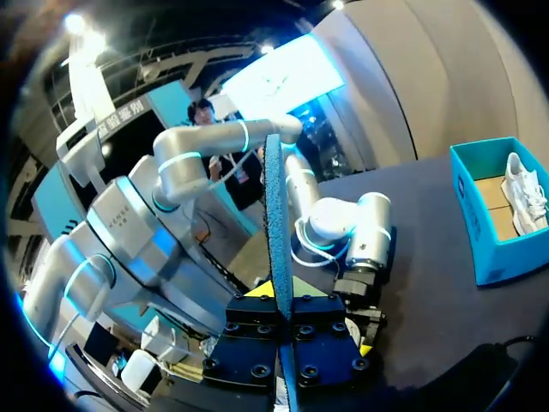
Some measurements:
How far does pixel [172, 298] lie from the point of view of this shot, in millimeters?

605 millimeters

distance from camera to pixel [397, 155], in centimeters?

153.9 centimeters

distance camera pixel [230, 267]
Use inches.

92.2 inches

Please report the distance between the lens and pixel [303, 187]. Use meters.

0.525 meters

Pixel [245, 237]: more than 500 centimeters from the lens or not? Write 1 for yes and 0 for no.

0

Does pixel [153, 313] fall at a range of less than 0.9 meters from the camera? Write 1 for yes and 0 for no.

0

